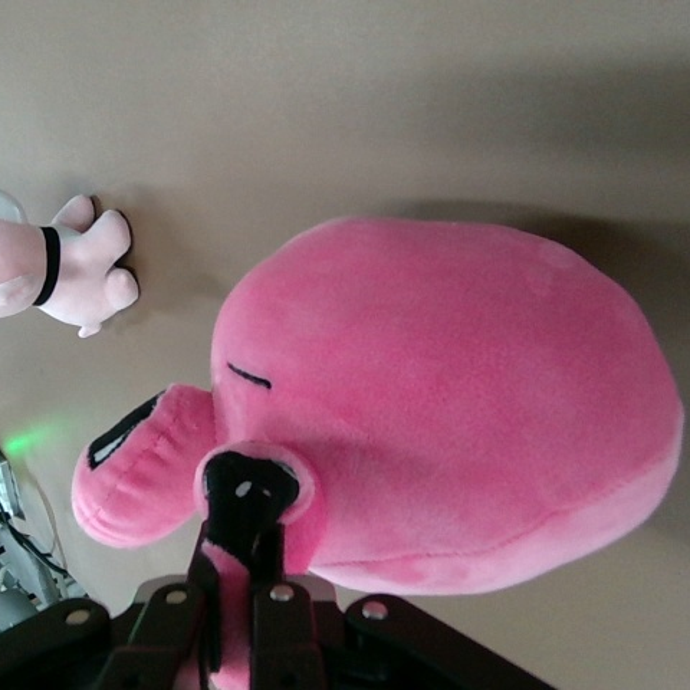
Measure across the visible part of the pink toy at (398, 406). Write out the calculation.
Real size ≈ 18.1 cm
Edges: (164, 391), (682, 425)
Size in pixels = √((682 - 164)² + (425 - 391)²) = 519 px
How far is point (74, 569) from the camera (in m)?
1.09
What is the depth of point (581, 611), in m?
0.33
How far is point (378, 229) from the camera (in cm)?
22.7
